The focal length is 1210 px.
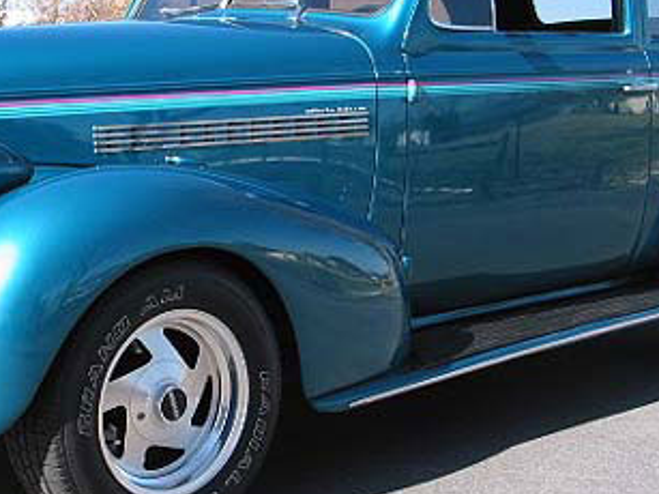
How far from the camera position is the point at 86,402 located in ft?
10.2

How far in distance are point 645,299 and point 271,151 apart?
1971mm

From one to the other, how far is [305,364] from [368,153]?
814 mm

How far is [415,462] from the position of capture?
413 cm

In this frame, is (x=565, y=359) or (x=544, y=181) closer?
(x=544, y=181)

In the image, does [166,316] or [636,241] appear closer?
[166,316]

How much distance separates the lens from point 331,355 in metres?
3.68

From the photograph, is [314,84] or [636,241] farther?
[636,241]

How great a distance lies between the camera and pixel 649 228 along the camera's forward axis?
5.28 metres

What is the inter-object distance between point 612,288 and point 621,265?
11 centimetres

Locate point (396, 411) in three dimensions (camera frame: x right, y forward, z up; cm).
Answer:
(26, 480, -64)

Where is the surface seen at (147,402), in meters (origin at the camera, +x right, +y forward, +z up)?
(-0.50, 3.31, -0.43)

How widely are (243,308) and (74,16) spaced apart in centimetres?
2197

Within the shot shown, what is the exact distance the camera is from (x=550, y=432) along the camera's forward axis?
14.9 feet

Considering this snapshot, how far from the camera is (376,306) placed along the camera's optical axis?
12.4ft

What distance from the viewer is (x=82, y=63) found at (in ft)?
11.4

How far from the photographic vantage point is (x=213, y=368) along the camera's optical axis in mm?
3472

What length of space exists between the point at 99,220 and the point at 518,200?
197 centimetres

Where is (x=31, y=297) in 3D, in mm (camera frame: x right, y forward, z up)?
(-734, 2934, -125)

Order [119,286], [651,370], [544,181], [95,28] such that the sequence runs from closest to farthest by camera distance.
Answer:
[119,286], [95,28], [544,181], [651,370]

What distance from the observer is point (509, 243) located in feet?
15.1

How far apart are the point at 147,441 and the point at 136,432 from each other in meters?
0.04

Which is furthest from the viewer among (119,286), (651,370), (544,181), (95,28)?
(651,370)
